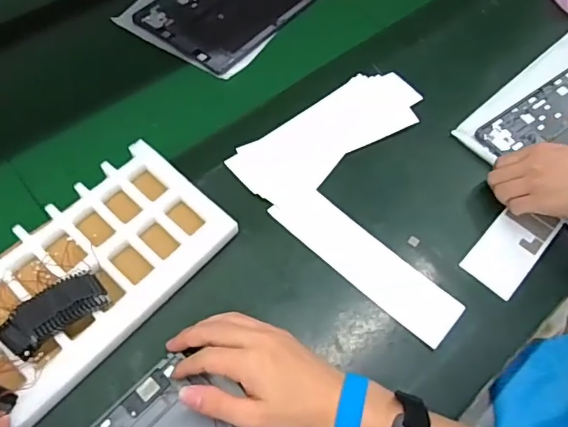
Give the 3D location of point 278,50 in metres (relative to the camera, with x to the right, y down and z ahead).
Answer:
(-0.007, -0.224, 0.684)

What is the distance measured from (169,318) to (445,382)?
0.258 meters

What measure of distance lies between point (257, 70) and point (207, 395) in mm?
414

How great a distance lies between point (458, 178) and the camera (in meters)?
0.568

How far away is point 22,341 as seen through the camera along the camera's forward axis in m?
0.425

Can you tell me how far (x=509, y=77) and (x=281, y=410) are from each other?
52.1 centimetres

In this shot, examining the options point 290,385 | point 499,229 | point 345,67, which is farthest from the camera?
point 345,67

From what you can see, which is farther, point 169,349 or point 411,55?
point 411,55

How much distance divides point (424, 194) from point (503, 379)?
10.74 inches

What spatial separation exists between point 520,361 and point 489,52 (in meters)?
0.415

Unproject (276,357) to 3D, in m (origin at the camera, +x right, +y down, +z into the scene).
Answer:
(-0.006, 0.117, 0.411)

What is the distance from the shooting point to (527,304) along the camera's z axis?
1.639ft

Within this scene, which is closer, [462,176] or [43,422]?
[43,422]

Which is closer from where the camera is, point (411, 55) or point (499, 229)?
point (499, 229)

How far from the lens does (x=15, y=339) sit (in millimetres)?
424

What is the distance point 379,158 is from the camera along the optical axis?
0.573m

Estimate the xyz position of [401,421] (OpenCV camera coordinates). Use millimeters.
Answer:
(90, 158, 385)

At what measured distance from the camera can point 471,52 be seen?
691 mm

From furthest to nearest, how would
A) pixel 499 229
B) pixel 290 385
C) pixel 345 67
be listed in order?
pixel 345 67 → pixel 499 229 → pixel 290 385

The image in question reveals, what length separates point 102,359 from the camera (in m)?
0.451

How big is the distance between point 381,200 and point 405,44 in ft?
0.850

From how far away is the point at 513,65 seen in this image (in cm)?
67.1

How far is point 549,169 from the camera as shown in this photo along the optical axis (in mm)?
494
